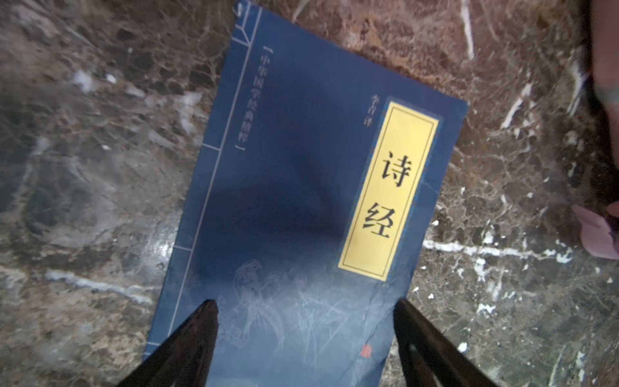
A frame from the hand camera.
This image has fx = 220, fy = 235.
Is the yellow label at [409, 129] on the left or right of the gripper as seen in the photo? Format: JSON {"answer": "right"}
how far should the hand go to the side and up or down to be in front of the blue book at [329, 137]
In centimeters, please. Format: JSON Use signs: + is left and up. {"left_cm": -1.6, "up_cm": 5.7}
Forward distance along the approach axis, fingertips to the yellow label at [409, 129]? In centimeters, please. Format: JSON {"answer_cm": 6.1}
